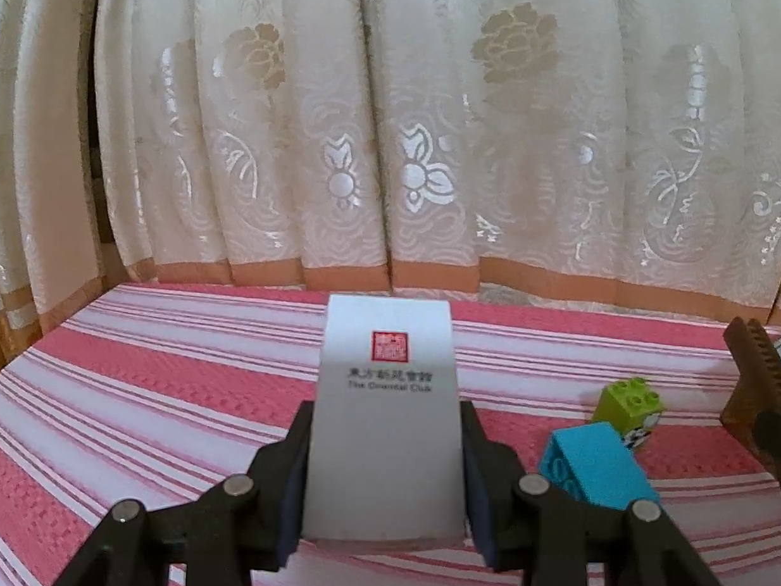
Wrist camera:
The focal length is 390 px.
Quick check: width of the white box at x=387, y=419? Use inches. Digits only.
1.5
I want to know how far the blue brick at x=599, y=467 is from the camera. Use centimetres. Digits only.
15.8
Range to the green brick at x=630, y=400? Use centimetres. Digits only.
18.8
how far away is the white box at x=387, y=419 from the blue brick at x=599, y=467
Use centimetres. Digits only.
12.9
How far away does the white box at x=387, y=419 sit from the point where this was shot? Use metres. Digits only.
0.099
